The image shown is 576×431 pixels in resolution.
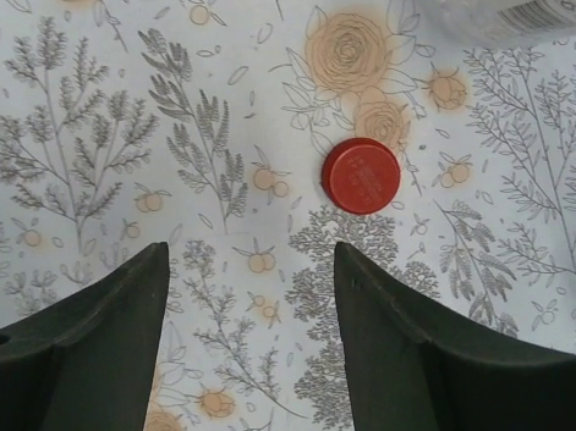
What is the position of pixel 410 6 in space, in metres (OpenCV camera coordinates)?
(0.061, -0.105, 0.240)

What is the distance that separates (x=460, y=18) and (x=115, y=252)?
0.21 meters

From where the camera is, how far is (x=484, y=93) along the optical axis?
0.839 ft

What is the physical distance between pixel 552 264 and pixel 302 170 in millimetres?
155

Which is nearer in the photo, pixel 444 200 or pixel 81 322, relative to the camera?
pixel 81 322

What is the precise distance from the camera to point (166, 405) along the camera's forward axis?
28.7cm

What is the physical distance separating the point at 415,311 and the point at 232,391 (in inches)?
8.68

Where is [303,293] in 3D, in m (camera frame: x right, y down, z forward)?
(0.009, 0.044, 0.276)

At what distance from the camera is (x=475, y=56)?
0.25m

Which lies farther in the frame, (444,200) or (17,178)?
(444,200)

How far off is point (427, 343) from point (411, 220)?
7.91 inches

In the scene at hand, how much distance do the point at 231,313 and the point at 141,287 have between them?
170 mm

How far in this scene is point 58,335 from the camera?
77 millimetres

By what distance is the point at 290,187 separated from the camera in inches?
10.18

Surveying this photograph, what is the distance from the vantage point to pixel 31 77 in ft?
0.76

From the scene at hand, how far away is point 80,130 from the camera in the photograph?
0.24 meters

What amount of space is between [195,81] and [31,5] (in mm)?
88

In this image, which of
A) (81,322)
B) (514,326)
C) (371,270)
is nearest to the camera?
(81,322)

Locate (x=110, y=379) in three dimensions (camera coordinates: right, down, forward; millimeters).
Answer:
(-33, 30, 87)

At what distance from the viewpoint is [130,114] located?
240 millimetres

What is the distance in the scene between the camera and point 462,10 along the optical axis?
222 millimetres

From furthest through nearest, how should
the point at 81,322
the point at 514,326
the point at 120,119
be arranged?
the point at 514,326
the point at 120,119
the point at 81,322

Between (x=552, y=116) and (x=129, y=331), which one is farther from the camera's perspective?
(x=552, y=116)
